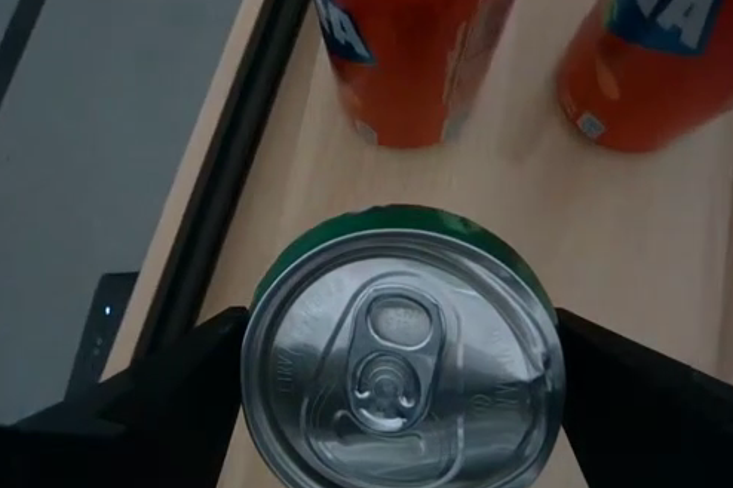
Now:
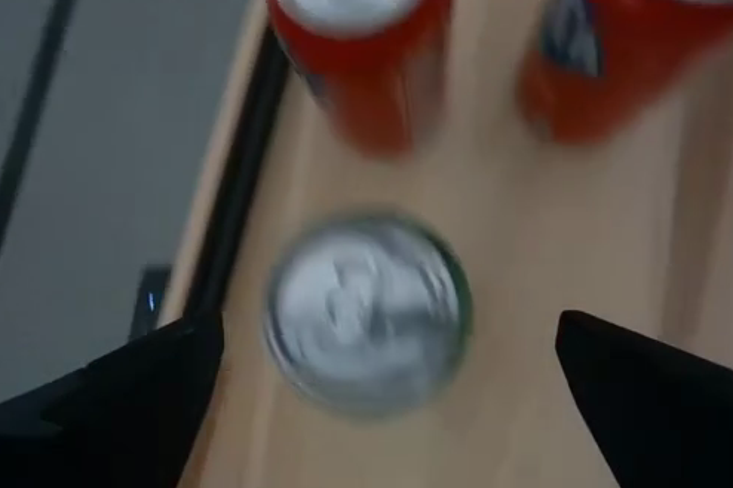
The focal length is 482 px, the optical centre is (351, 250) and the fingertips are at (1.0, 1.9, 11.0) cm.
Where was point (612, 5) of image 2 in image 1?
out of view
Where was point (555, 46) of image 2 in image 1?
[641, 14]
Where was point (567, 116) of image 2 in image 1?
[627, 111]
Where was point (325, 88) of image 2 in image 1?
[368, 38]
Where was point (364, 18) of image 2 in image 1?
out of view
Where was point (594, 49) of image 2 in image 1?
[705, 9]
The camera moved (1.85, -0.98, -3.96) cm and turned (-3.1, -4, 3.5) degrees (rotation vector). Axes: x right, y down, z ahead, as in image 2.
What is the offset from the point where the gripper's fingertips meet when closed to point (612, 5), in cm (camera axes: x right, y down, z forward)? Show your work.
Same point in image 1: out of view, so can't triangulate
Depth by eye ≈ 14.0 cm
Right of the camera = (x - centre x) * depth / focal length = (612 - 351) * 14.0 / 482 = 7.6 cm
Down from the camera = (y - centre y) * depth / focal length = (5 - 250) * 14.0 / 482 = -7.1 cm
Offset = (right, down, depth) - fingertips = (7.6, -7.1, 14.0) - (1.0, 1.9, 11.0) = (6.6, -9.0, 3.0) cm
Would the fingertips close on that exact spot? no
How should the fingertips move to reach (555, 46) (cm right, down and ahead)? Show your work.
Same point in image 1: (641, 14)
Lens distortion: small
Corrected for the turn = (641, 14) rotated by (3.1, 4, -3.5) degrees = (682, -51)
Shift in x = 682 - 555 = 127 px
Pixels from centre = 682 - 351 = 331 px
Depth = (focal length * move right - pixels from centre * move ahead) / shift = (482 * 1.85 - 331 * (-3.96)) / 127 = (891.7 - (-1310.76)) / 127 = 2202.46 / 127 = 17.3 cm
Right of the camera = (x - centre x) * depth / focal length = (555 - 351) * 17.3 / 482 = 7.3 cm
Down from the camera = (y - centre y) * depth / focal length = (46 - 250) * 17.3 / 482 = -7.3 cm
Offset = (right, down, depth) - fingertips = (7.3, -7.3, 17.3) - (1.0, 1.9, 11.0) = (6.3, -9.2, 6.3) cm
Would the fingertips close on that exact spot? no
